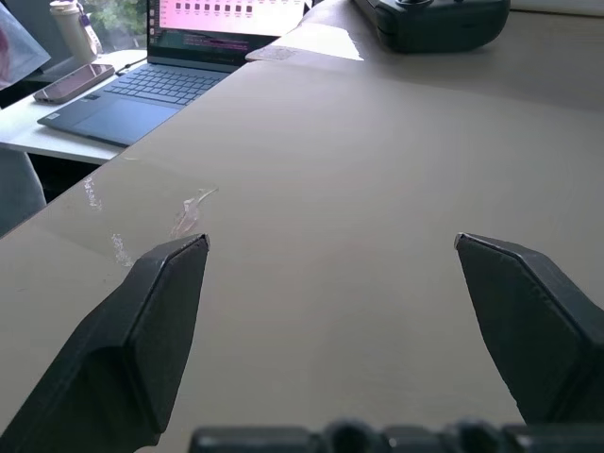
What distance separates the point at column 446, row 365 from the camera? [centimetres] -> 10.2 centimetres
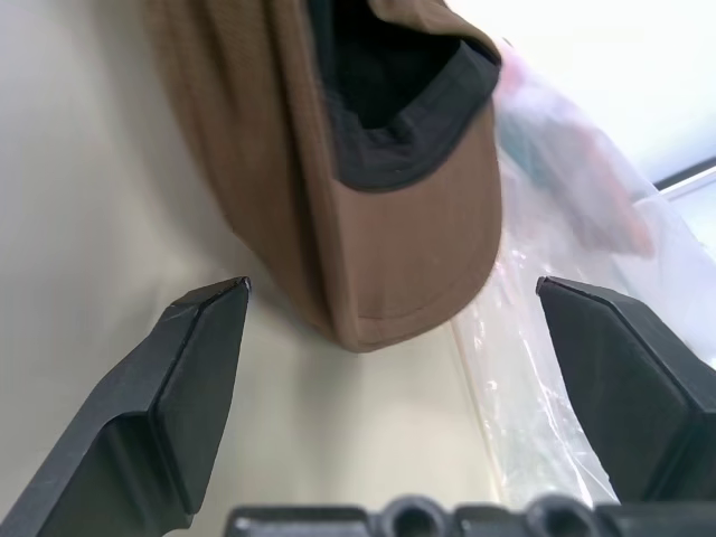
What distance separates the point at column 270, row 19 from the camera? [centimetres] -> 9.1 centimetres
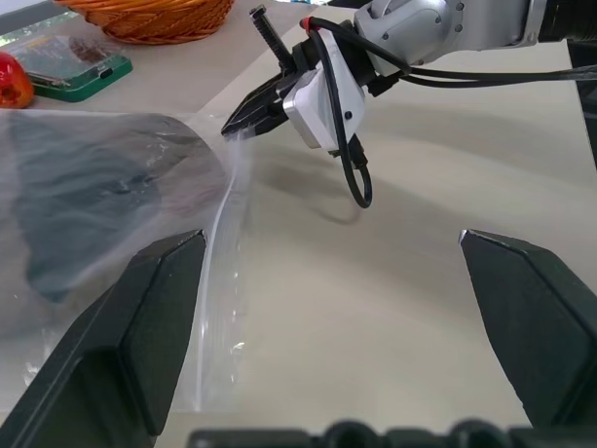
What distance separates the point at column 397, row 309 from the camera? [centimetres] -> 22.7 centimetres
